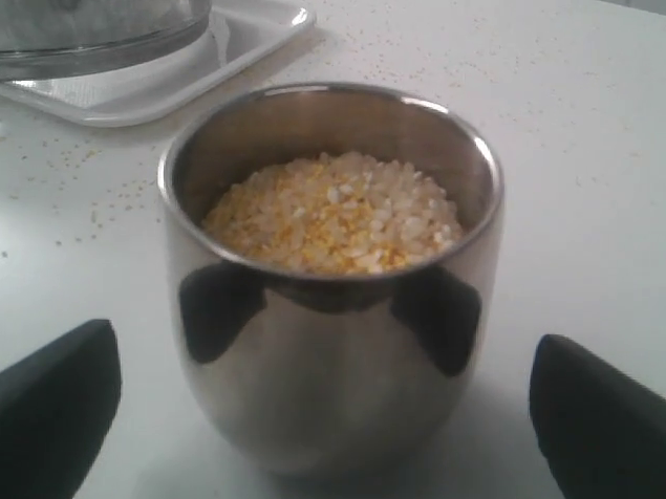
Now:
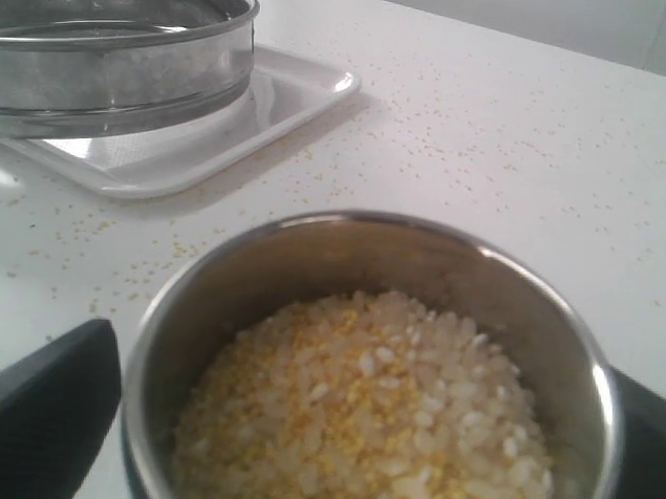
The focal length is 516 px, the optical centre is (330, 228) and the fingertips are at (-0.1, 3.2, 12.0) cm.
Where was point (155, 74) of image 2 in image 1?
[121, 12]
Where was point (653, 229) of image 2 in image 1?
[578, 126]
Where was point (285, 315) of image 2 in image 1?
[267, 171]
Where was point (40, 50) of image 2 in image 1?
out of view
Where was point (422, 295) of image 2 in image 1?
[373, 153]
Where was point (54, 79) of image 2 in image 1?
[26, 18]
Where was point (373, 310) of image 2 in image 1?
[336, 164]
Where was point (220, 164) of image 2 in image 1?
[192, 92]
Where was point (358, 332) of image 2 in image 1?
[325, 177]
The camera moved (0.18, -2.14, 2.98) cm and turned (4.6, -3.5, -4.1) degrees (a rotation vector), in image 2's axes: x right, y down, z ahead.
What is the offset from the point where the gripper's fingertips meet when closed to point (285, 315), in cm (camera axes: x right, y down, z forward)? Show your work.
In image 1: (267, 171)
Lens distortion: small
Corrected for the turn = (267, 171) rotated by (-4.6, 3.5, 4.1) degrees = (302, 210)
Shift in y = 210 - 315 = -105 px
Pixels from centre = 210 - 228 = -18 px
Depth = (focal length * move down - pixels from centre * move ahead) / shift = (516 * (-2.14) - (-18) * 2.98) / (-105) = (-1104.24 - (-53.64)) / (-105) = -1050.6 / (-105) = 10.0 cm
Right of the camera = (x - centre x) * depth / focal length = (285 - 330) * 10.0 / 516 = -0.9 cm
Down from the camera = (y - centre y) * depth / focal length = (315 - 228) * 10.0 / 516 = 1.7 cm
From the fingertips = (right, down, depth) - fingertips = (-0.9, 1.7, 10.0) - (-0.1, 3.2, 12.0) = (-0.8, -1.5, -2.0) cm
Is that point where the fingertips would close? no
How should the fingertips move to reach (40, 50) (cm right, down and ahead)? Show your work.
In image 1: out of view, so can't triangulate
Depth: about 22.9 cm
Right of the camera: about -12.7 cm
Down from the camera: about -7.8 cm
From the fingertips = (right, down, depth) - fingertips = (-12.7, -7.8, 22.9) - (-0.1, 3.2, 12.0) = (-12.6, -11.0, 10.9) cm
Is that point where the fingertips would close? no
